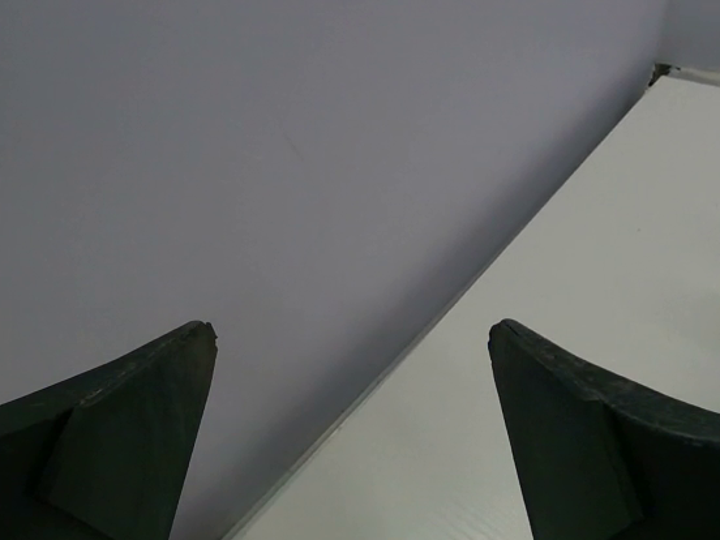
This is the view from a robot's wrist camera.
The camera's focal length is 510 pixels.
Q: What's the straight distance from the spot at x=403, y=465 over to the spot at x=151, y=261? Answer in centimetres. Number only.
A: 19.3
Q: The spot at x=151, y=261: how much farther than the spot at x=4, y=168? Answer in centimetres. Number only.
A: 5.4
Q: Taking depth into account, what's the distance between the spot at x=4, y=168 and the spot at x=268, y=65? Answer in centimetres. Number only.
A: 11.1
Q: Which of the two, the spot at x=403, y=465 or the spot at x=268, y=65, is further from the camera?
A: spot at x=403, y=465
